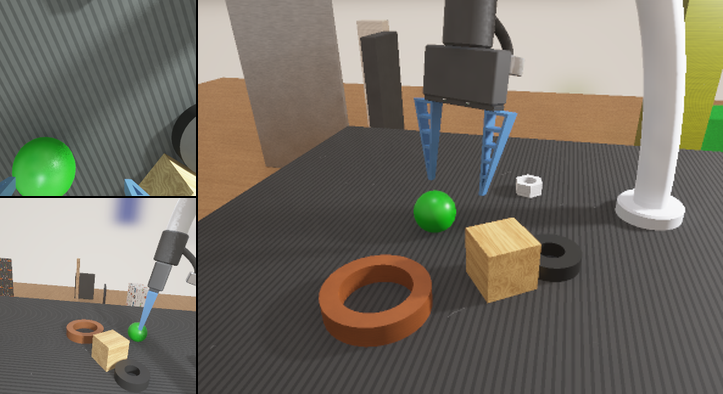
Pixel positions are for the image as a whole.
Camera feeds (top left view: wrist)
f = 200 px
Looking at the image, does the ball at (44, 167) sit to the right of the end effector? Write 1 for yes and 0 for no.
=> 0
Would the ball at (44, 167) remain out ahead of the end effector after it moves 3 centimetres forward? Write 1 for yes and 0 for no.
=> 0
